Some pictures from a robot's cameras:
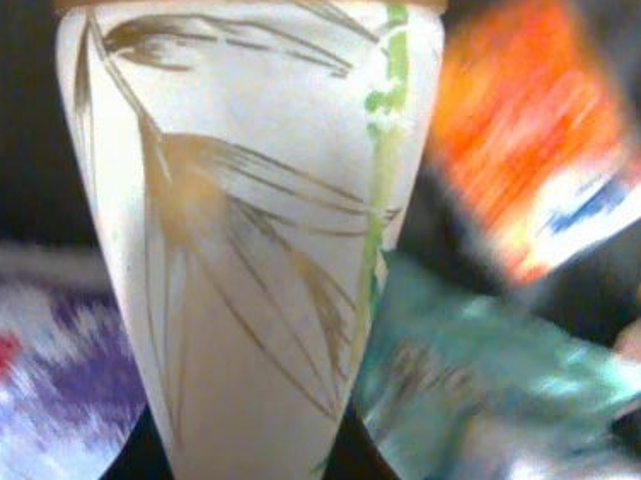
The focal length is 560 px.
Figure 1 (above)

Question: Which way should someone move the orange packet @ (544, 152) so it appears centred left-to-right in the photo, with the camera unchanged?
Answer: left

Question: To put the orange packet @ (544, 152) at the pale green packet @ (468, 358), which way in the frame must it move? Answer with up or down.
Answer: down

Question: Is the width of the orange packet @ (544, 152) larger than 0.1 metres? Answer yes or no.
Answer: No

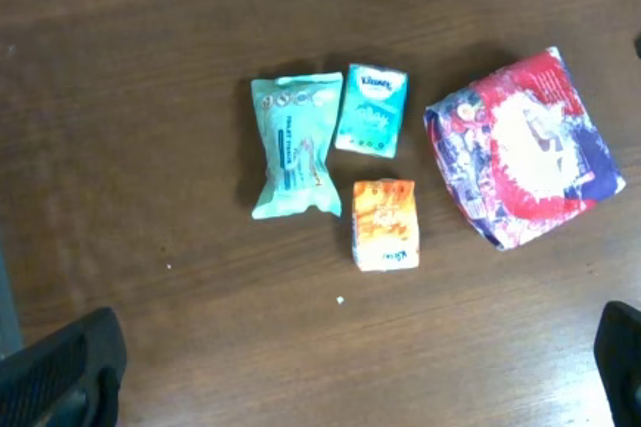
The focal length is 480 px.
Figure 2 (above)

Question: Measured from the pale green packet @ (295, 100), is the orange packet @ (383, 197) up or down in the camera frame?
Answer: down

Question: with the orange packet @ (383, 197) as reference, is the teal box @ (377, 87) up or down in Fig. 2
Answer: up

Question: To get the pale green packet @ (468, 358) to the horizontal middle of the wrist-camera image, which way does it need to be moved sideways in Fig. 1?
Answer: left

